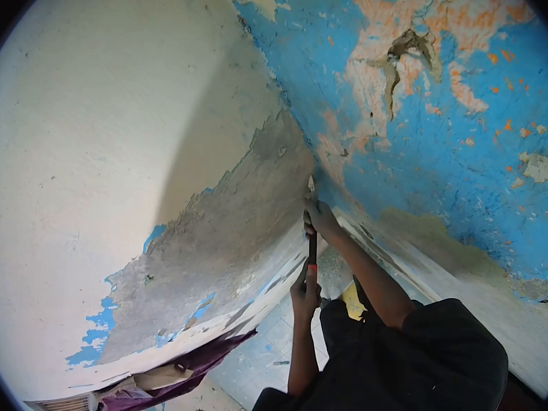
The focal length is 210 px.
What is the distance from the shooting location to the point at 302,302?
17.57 inches

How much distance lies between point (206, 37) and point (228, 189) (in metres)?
0.20

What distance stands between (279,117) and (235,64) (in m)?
0.11

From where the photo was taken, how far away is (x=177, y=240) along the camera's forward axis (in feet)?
0.87

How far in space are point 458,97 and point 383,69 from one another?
5.0cm

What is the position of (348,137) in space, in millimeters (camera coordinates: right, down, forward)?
(86, -81, 229)

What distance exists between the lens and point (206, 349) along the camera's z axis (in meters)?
0.80

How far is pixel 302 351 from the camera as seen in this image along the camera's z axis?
41.3 centimetres

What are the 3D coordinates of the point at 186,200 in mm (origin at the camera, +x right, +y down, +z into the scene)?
(-104, -7, 237)

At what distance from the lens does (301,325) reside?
0.43 meters

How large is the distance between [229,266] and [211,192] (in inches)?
9.85

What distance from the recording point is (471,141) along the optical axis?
81 mm

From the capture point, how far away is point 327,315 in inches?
35.65

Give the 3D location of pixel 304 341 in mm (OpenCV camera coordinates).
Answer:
(69, 322, 422)

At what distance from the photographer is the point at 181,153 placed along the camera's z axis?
7.40 inches

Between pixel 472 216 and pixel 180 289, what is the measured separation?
44.6cm

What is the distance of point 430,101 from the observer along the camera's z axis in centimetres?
8.7
